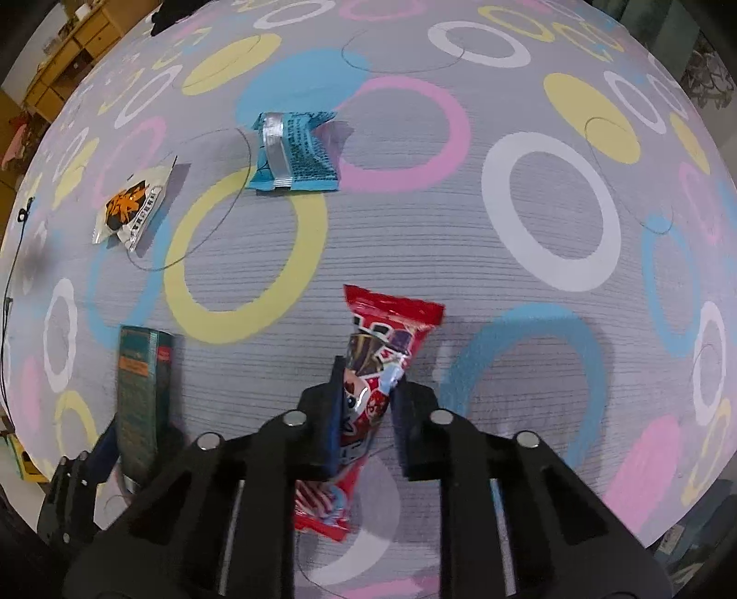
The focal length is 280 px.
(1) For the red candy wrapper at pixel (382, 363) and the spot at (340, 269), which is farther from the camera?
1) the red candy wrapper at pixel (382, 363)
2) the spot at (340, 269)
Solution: 2
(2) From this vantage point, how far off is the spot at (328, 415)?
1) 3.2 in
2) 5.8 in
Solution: 1
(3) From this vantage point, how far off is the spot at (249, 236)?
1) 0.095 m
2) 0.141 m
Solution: 2
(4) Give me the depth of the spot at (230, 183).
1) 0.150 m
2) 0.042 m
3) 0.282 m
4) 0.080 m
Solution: 1
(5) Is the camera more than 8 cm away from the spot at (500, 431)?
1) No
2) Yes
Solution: 2
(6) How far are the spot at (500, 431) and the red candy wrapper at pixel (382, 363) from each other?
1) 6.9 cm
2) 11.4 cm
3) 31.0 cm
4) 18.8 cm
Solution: 1
